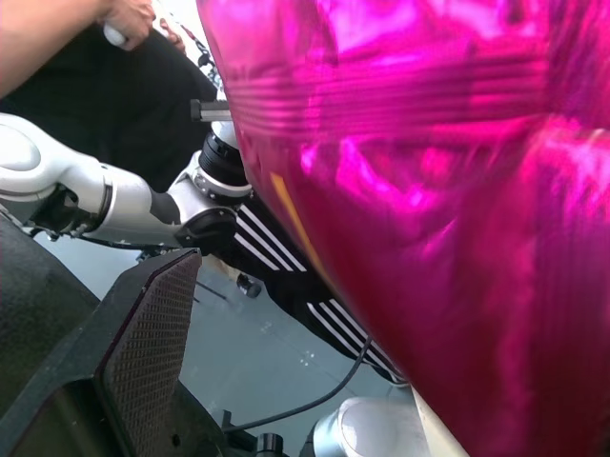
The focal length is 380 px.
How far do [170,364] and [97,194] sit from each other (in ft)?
0.827

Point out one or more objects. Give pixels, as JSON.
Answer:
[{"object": "pink foil", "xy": [419, 208]}]

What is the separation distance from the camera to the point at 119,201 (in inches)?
11.84

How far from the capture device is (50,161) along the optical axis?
26.1cm

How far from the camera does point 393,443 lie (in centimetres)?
37.3

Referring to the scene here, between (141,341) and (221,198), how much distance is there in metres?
0.317

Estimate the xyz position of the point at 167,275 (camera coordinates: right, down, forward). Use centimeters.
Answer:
(-2.9, 1.0, 8.1)

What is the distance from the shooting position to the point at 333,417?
0.378 metres

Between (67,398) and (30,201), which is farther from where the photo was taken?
(30,201)

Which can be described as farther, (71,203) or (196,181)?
(196,181)

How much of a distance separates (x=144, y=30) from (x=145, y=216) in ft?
1.246

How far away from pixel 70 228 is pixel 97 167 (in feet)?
0.174

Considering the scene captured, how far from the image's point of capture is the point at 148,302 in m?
0.070

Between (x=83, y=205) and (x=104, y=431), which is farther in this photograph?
(x=83, y=205)

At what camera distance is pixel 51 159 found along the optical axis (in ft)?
0.860

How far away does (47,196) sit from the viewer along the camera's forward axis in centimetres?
26.7

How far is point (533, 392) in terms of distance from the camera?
12.5 centimetres

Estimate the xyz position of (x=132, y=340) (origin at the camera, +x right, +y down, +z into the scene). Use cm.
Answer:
(-2.9, 1.9, 6.3)
